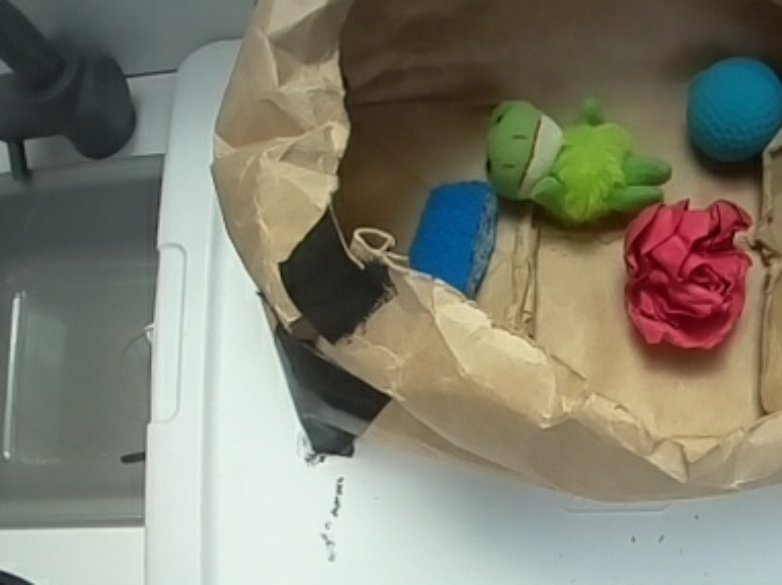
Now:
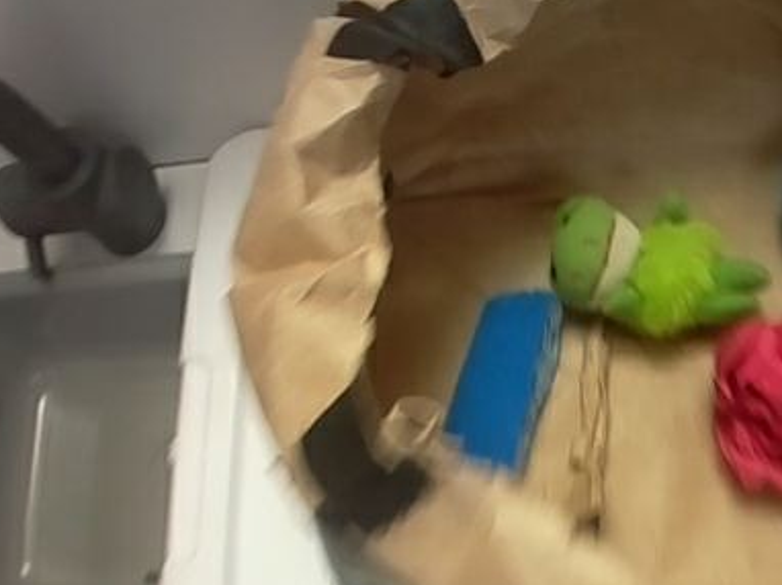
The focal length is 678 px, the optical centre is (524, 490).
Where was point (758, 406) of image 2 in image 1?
[657, 273]
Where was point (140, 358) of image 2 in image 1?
[109, 259]
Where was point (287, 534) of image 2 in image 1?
[258, 397]
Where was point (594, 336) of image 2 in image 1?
[525, 224]
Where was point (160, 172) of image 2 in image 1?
[131, 82]
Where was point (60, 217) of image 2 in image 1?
[42, 121]
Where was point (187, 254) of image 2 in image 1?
[158, 155]
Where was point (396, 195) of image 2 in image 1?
[351, 95]
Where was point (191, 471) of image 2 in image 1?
[169, 344]
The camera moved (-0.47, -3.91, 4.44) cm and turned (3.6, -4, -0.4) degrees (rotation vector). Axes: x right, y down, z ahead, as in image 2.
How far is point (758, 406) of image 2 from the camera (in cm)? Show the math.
Match in image 1: (657, 273)
Lens distortion: small
Corrected for the turn = (657, 273) rotated by (-3.6, 4, 0.4) degrees = (705, 317)
Shift in y = 317 - 406 = -89 px
Pixels from centre = 317 - 490 = -173 px
Depth = (focal length · move down - pixels from centre · move ahead) / shift = (678 · (-3.91) - (-173) · 4.44) / (-89) = (-2650.98 - (-768.12)) / (-89) = -1882.86 / (-89) = 21.2 cm
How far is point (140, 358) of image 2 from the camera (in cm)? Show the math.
Match in image 1: (109, 259)
Lens distortion: too large to triangulate
Depth by eye ≈ 33.1 cm
